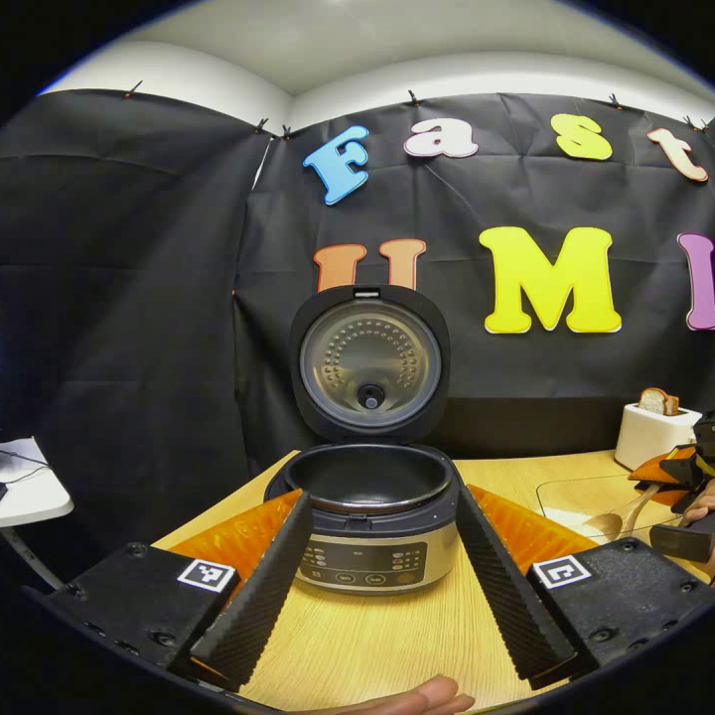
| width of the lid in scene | 217 mm |
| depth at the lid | 421 mm |
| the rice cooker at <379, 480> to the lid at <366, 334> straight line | 229 mm |
